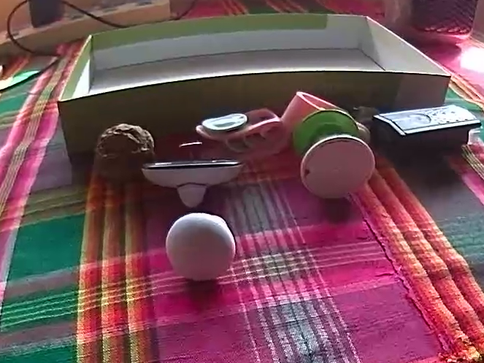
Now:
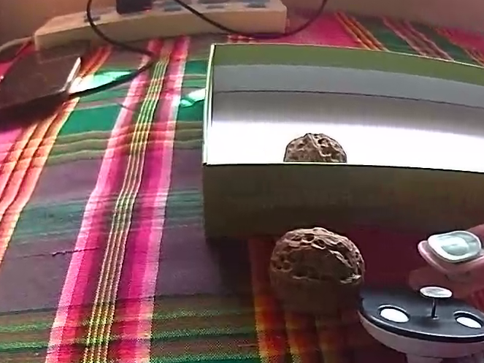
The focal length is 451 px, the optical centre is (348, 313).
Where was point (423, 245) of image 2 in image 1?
[199, 126]
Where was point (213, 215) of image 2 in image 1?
[69, 138]
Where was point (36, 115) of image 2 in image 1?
out of view
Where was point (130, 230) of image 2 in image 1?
[22, 163]
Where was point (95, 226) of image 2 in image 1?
out of view
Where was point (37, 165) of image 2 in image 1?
out of view
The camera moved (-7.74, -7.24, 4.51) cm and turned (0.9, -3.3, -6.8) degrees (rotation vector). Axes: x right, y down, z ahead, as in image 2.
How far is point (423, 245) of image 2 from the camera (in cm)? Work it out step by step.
Same point in image 1: (199, 126)
Lens distortion: too large to triangulate
Estimated depth ≈ 16.1 cm
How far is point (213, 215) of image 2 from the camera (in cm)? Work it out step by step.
Same point in image 1: (69, 138)
Lens distortion: too large to triangulate
Estimated depth ≈ 16.5 cm
